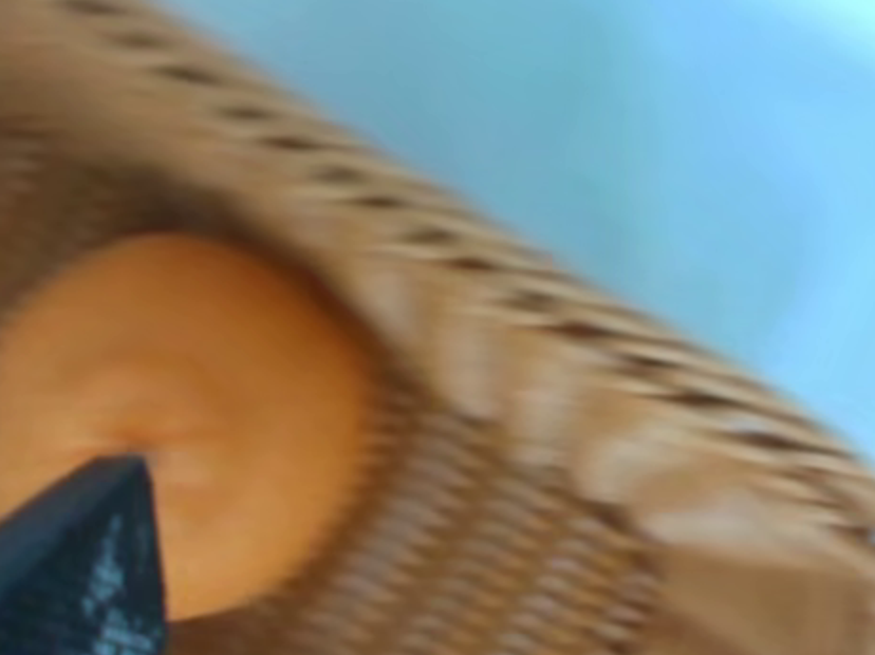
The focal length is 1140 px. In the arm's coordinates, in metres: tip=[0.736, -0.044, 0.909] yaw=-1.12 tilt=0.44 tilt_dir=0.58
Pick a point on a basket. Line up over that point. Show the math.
Basket: pixel (600, 513)
Spot straight below the gripper: (605, 419)
Error right in the image ~ -0.002 m
Error up in the image ~ -0.029 m
Image right, in the arm's axes = (cos(yaw), sin(yaw)) = (cos(-1.12), sin(-1.12)) = (0.436, -0.900)
Image up, in the arm's axes = (-sin(yaw), cos(yaw)) = (0.900, 0.436)
Move = error right * image right + error up * image up = -0.002 * (0.436, -0.900) + (-0.029) * (0.900, 0.436) = (-0.027, -0.011) m
Goal = tip + move = (0.736, -0.044) + (-0.027, -0.011) = (0.709, -0.055) m
Length of the move = sqrt((-0.027)**2 + (-0.011)**2) = 0.029 m
Lined up before the move (within 0.02 m)? 0.029 >= 0.02, so no
